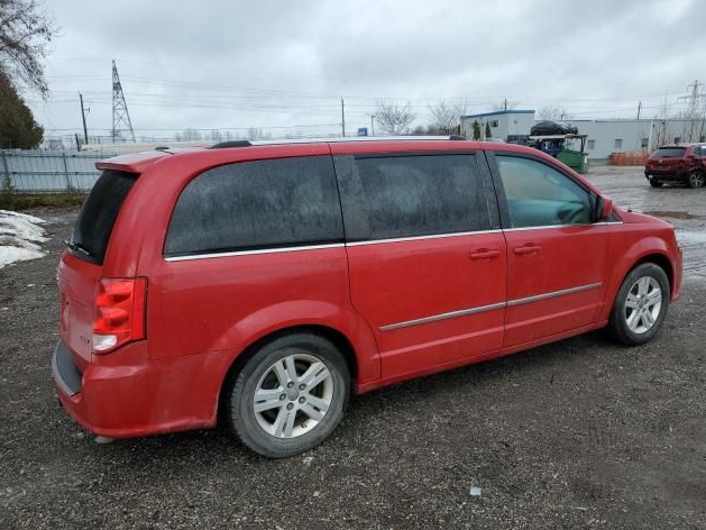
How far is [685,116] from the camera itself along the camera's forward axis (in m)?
62.2

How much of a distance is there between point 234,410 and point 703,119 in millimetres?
66945

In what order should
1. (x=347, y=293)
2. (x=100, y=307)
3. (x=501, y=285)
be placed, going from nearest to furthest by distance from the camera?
(x=100, y=307) → (x=347, y=293) → (x=501, y=285)

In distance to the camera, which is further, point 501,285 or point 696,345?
point 696,345

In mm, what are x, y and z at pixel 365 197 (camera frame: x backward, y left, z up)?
(-3204, -72, 396)

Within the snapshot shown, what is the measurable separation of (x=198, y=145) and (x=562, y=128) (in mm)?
28254

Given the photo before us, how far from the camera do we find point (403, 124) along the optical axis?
2747 inches

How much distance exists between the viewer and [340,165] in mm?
3173

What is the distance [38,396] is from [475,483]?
3068 millimetres

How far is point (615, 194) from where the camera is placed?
62.1 ft

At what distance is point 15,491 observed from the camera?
2.83 meters

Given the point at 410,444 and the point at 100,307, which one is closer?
the point at 100,307

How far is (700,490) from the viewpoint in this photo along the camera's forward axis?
107 inches

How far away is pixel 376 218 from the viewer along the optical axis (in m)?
3.22

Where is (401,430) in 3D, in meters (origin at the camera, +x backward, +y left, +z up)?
(-3.36, -0.30, -1.01)

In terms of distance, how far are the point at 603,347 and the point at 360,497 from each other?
2.85 meters

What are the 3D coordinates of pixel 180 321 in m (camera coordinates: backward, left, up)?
(-2.67, 0.84, -0.27)

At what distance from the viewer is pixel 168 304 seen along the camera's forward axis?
2631 mm

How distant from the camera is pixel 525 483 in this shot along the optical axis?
2.81m

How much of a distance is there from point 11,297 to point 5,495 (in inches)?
189

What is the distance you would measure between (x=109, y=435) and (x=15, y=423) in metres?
1.27

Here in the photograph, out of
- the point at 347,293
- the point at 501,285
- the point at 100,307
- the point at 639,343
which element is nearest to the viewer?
the point at 100,307

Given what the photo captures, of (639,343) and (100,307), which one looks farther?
(639,343)
